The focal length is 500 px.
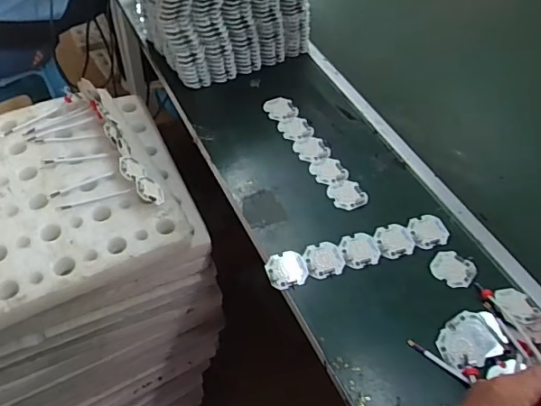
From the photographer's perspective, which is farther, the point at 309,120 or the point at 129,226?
the point at 309,120

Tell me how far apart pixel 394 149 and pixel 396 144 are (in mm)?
11

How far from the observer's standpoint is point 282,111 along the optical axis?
77.7 cm

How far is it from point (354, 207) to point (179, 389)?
633mm

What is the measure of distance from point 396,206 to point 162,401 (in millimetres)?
682

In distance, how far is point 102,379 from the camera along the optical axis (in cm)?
89.3

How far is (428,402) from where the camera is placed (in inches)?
20.31

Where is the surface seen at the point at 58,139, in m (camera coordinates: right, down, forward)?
(-0.335, -0.100, 0.788)

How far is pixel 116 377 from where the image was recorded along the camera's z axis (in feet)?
2.991

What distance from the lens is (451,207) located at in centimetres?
67.2

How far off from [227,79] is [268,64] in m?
0.081

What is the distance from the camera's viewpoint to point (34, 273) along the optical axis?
635 millimetres

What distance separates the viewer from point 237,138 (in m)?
0.740

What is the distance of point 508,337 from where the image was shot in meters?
0.545

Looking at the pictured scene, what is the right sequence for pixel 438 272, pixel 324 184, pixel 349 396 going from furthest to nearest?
pixel 324 184, pixel 438 272, pixel 349 396

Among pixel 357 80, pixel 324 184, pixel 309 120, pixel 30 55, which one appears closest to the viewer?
pixel 324 184

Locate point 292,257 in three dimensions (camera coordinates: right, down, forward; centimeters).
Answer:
(2.7, 6.7, 61.3)

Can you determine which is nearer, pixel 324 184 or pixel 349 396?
pixel 349 396

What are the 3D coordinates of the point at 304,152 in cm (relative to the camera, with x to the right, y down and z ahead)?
(5.0, -7.4, 72.7)

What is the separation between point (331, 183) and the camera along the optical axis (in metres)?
0.690

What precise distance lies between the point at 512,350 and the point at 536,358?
2.4 centimetres

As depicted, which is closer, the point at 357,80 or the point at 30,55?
the point at 30,55

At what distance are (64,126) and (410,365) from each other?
2.056 feet
